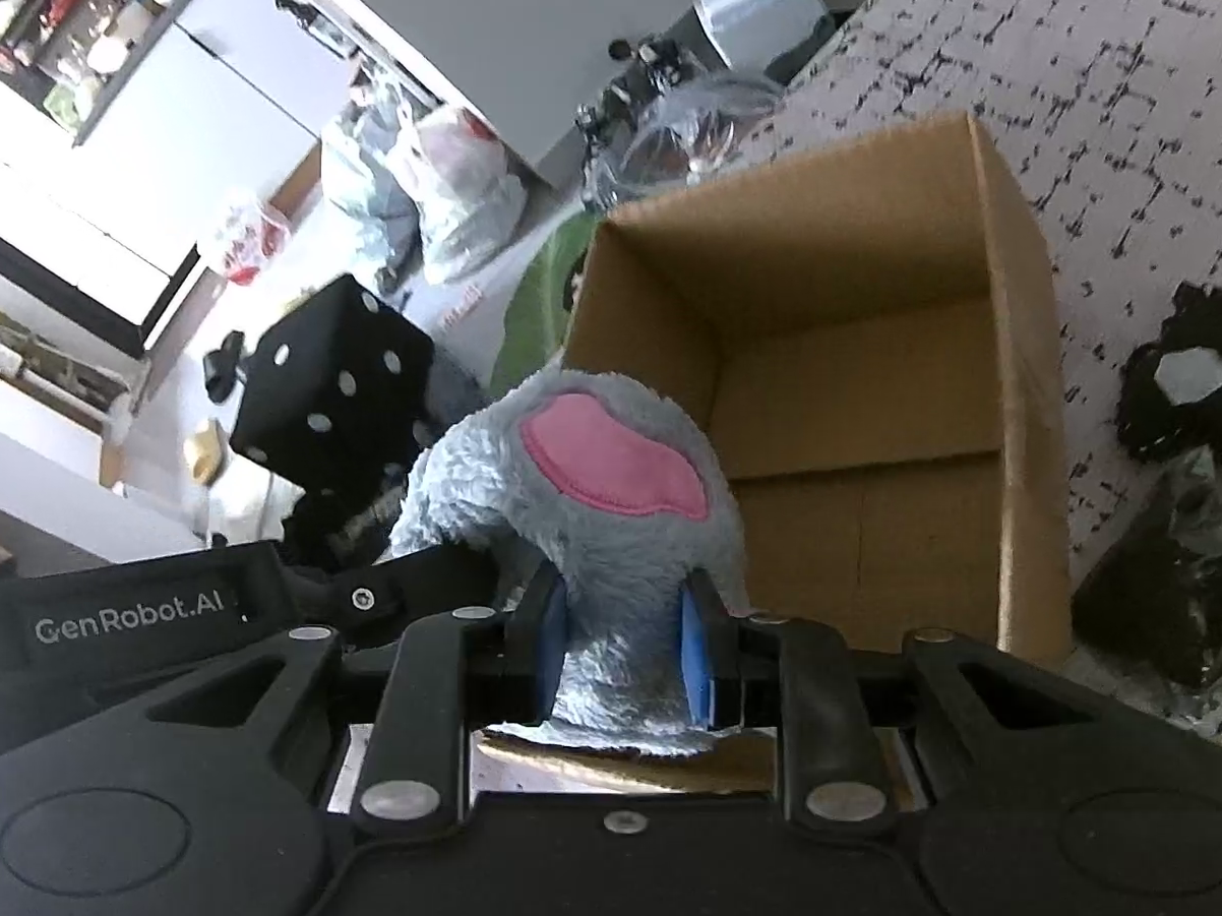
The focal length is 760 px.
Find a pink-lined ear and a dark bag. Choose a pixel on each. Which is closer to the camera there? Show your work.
Pink-lined ear: at (605, 463), depth ≈ 14.5 cm
Dark bag: at (1184, 595), depth ≈ 17.2 cm
Depths: 14.5 < 17.2
Closer to the camera: pink-lined ear
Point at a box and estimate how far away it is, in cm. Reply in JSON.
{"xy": [869, 391], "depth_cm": 28.8}
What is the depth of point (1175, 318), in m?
0.216
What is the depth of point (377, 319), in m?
1.222
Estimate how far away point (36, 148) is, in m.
1.994
